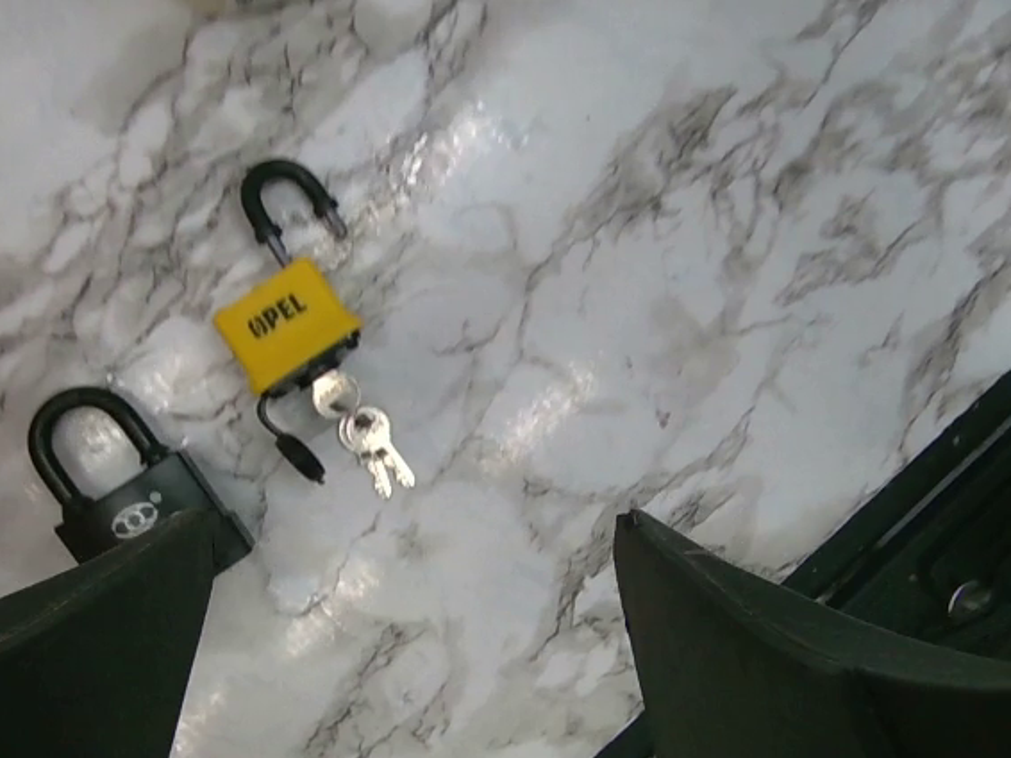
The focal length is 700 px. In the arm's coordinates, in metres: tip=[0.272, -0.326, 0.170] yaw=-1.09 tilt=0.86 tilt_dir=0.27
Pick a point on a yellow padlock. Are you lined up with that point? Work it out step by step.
Yellow padlock: pixel (290, 331)
Going straight down, the gripper lands at: (345, 468)
Gap right in the picture ≈ -0.023 m
Gap up in the picture ≈ 0.053 m
Picture right, in the arm's axes = (cos(yaw), sin(yaw)) = (cos(-1.09), sin(-1.09)) = (0.462, -0.887)
Picture up, in the arm's axes = (-sin(yaw), cos(yaw)) = (0.887, 0.462)
Move = gap right × picture right + gap up × picture up = -0.023 × (0.462, -0.887) + 0.053 × (0.887, 0.462) = (0.036, 0.045) m
Goal = tip + move = (0.272, -0.326) + (0.036, 0.045) = (0.308, -0.281) m
Distance to move = √(0.036² + 0.045²) = 0.058 m
Lined up (within 0.02 m)? 0.058 ≥ 0.02, so no
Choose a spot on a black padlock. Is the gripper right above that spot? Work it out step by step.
Black padlock: pixel (172, 487)
Going straight down, the gripper lands at: (345, 468)
Gap right in the picture ≈ -0.066 m
Gap up in the picture ≈ -0.004 m
Picture right, in the arm's axes = (cos(yaw), sin(yaw)) = (cos(-1.09), sin(-1.09)) = (0.462, -0.887)
Picture up, in the arm's axes = (-sin(yaw), cos(yaw)) = (0.887, 0.462)
Move = gap right × picture right + gap up × picture up = -0.066 × (0.462, -0.887) + (-0.004) × (0.887, 0.462) = (-0.034, 0.057) m
Goal = tip + move = (0.272, -0.326) + (-0.034, 0.057) = (0.238, -0.269) m
Distance to move = √((-0.034)² + 0.057²) = 0.066 m
Lined up (within 0.02 m)? 0.066 ≥ 0.02, so no
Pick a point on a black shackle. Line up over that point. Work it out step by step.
Black shackle: pixel (79, 397)
Going straight down, the gripper lands at: (345, 468)
Gap right in the picture ≈ -0.101 m
Gap up in the picture ≈ 0.029 m
Picture right, in the arm's axes = (cos(yaw), sin(yaw)) = (cos(-1.09), sin(-1.09)) = (0.462, -0.887)
Picture up, in the arm's axes = (-sin(yaw), cos(yaw)) = (0.887, 0.462)
Move = gap right × picture right + gap up × picture up = -0.101 × (0.462, -0.887) + 0.029 × (0.887, 0.462) = (-0.021, 0.103) m
Goal = tip + move = (0.272, -0.326) + (-0.021, 0.103) = (0.251, -0.223) m
Distance to move = √((-0.021)² + 0.103²) = 0.105 m
Already lined up (within 0.02 m)? 0.105 ≥ 0.02, so no
